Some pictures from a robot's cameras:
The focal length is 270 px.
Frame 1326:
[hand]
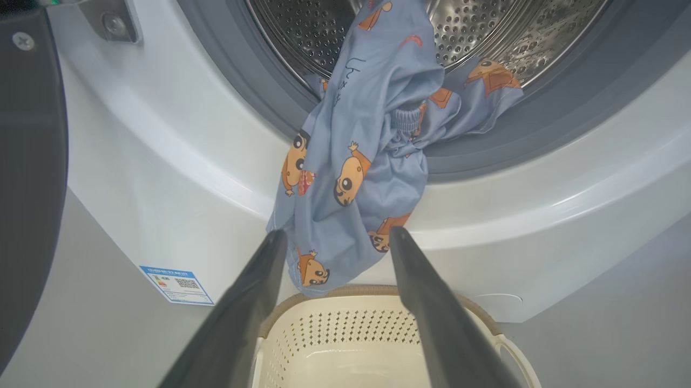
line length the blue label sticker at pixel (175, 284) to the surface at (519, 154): 422 mm.
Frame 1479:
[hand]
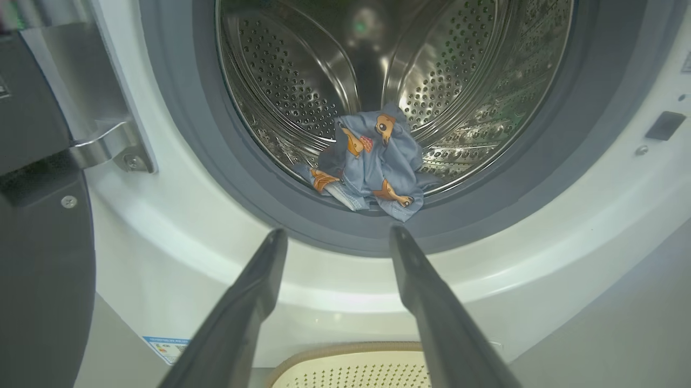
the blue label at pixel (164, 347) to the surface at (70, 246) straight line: 291 mm.
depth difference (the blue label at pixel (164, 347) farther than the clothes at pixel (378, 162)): 70 mm.
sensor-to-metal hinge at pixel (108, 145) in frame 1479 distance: 154 mm.
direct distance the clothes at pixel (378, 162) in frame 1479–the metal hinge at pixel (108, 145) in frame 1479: 217 mm.
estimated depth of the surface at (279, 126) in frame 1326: 193 mm.
